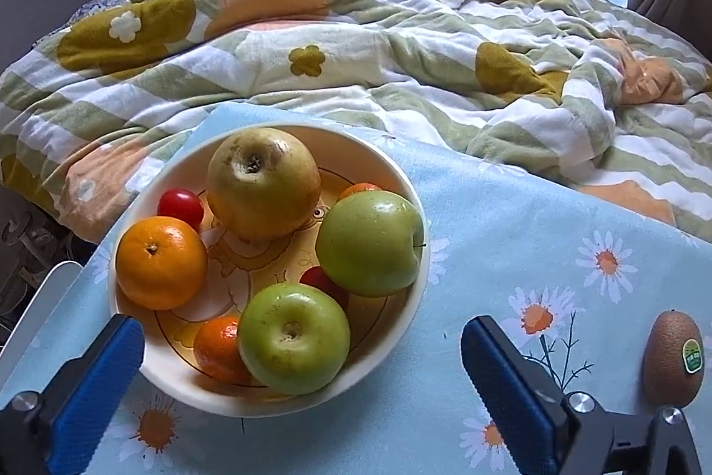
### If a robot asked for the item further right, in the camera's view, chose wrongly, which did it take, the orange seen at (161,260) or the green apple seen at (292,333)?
the orange

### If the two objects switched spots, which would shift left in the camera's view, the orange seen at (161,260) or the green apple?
the green apple

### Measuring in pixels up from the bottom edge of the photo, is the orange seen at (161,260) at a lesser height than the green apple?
no

